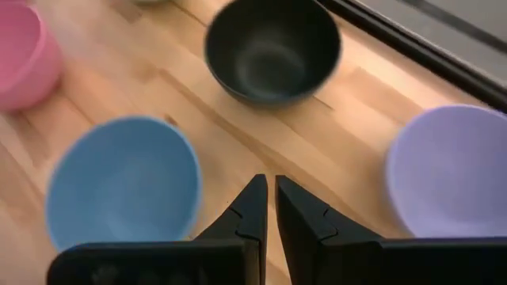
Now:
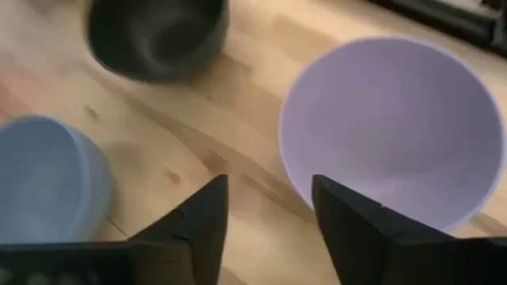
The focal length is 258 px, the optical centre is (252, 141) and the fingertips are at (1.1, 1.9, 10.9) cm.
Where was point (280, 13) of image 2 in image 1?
[358, 65]
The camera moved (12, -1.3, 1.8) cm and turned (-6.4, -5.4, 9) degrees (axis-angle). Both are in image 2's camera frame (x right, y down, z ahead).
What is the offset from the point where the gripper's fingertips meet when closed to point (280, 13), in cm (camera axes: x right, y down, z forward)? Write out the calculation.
Same point in image 1: (358, 65)
Lens distortion: small
With the camera's turn undone = (358, 65) rotated by (6.4, 5.4, -9) degrees = (376, 9)
Parallax in x = 376 - 280 = 96 px
Pixels from centre = 376 - 252 = 124 px
Depth = (focal length · move right - pixels from centre · move ahead) / parallax = (258 · 12 - 124 · 1.8) / 96 = (3096 - 223.2) / 96 = 2872.8 / 96 = 29.9 cm
Right of the camera ≈ 3.3 cm
Down from the camera ≈ -15.0 cm
Offset = (right, down, depth) - fingertips = (3.3, -15.0, 29.9) - (1.1, 1.9, 10.9) = (2.2, -16.9, 19.0) cm
Would the fingertips close on that exact spot? no
